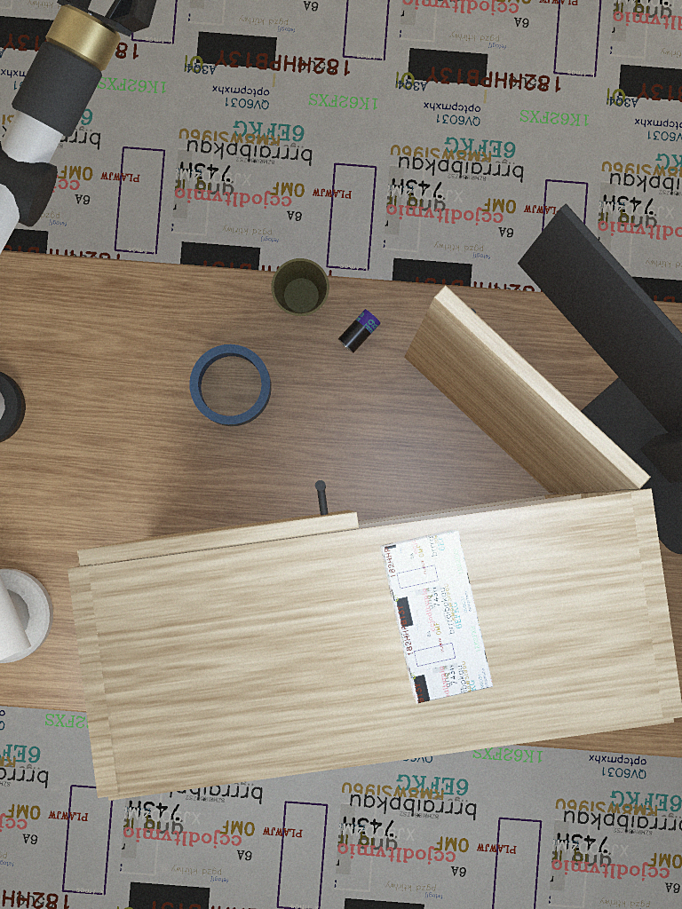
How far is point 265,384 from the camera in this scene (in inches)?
78.48

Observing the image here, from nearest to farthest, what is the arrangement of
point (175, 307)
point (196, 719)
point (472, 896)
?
point (196, 719), point (175, 307), point (472, 896)

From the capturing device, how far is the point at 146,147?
2894mm

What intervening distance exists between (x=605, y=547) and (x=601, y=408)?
2.013ft

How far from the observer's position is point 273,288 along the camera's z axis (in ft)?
6.444

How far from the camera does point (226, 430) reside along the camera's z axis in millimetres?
2039

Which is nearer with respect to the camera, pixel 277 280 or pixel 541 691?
pixel 541 691

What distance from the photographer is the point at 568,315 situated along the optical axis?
1940 mm

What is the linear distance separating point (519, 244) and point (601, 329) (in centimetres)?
107.0

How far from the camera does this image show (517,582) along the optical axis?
1441 millimetres

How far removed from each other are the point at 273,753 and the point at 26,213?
645 mm

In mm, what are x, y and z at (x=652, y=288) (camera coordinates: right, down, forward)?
(541, -290, 2892)

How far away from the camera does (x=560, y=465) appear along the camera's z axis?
5.687 ft

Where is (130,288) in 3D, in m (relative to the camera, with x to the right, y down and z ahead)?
(-0.259, -0.204, 2.044)

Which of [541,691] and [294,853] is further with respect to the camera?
[294,853]

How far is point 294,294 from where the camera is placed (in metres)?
2.041

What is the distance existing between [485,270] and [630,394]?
2.946 feet
